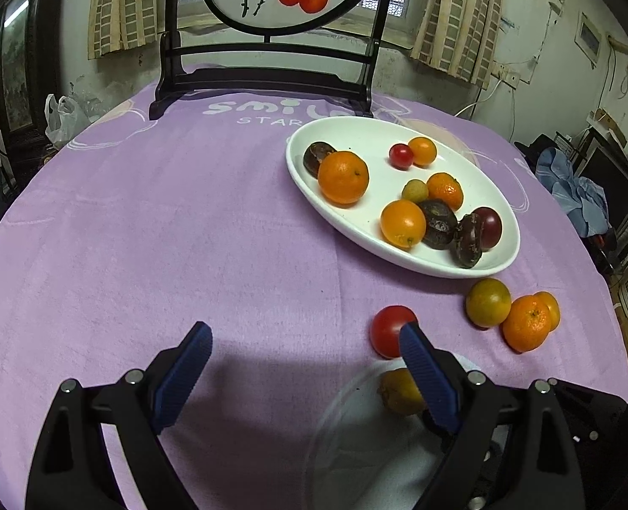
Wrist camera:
Report the depth value at the brownish fruit at pixel (398, 392). Answer in millimetres. Number only. -> 118
Report the depth value at the round painted screen at pixel (266, 75). Answer in millimetres. Number only. -> 353
Report the depth value at the point at (285, 44). Answer in millimetres. Number only. -> 309
Report the depth value at the point at (246, 395). Answer in millimetres. Number only. -> 122
